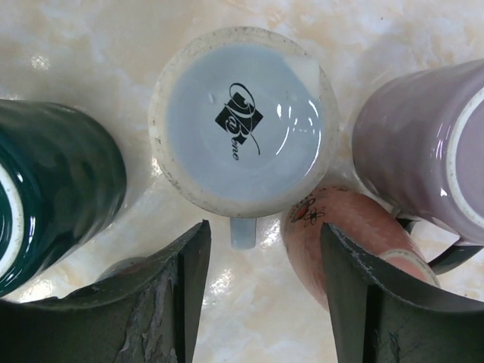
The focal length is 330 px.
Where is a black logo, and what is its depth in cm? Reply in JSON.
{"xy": [239, 117], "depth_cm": 11.8}
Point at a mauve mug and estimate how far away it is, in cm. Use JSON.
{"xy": [474, 130], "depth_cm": 13.3}
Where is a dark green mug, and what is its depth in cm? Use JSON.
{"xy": [40, 176], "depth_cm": 12.5}
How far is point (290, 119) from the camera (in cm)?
11.9
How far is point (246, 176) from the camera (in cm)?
11.9
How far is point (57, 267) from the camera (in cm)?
21.1
